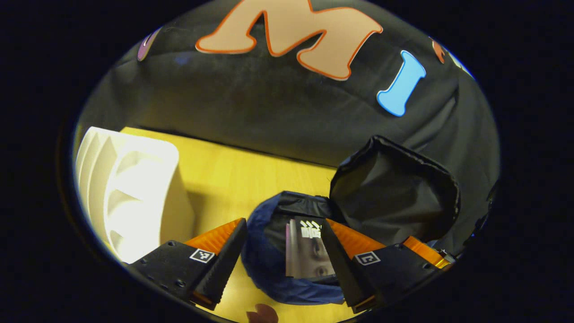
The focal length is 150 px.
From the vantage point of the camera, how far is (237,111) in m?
0.33

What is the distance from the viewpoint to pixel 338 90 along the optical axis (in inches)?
12.09

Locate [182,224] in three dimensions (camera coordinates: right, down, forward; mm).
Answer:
(-167, 111, 167)

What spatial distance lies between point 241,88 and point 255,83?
0.116ft

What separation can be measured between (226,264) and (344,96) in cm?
43.0

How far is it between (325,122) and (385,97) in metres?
0.22

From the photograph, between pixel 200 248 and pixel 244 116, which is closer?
pixel 200 248

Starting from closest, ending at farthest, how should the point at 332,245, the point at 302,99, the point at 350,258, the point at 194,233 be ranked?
the point at 350,258
the point at 332,245
the point at 194,233
the point at 302,99

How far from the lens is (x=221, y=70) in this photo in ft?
0.74

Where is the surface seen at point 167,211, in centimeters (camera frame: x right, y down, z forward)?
(-13.8, 6.4, 11.6)

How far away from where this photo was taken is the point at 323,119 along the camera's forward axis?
37.6 centimetres

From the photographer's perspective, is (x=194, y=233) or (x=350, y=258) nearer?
(x=350, y=258)

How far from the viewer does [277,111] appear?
0.34m

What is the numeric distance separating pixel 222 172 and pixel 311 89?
1.111 feet

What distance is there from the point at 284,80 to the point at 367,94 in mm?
238

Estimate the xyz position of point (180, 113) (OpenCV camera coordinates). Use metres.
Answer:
(-0.289, -0.157, 0.293)

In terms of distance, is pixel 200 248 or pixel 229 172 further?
pixel 229 172

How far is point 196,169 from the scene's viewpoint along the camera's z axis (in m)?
0.34

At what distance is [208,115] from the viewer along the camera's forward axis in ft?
1.06

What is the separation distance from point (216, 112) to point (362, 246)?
0.41 m

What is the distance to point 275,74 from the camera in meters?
0.26

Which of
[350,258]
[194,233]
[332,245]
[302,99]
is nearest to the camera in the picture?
[350,258]

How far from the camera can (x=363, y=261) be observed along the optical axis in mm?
59
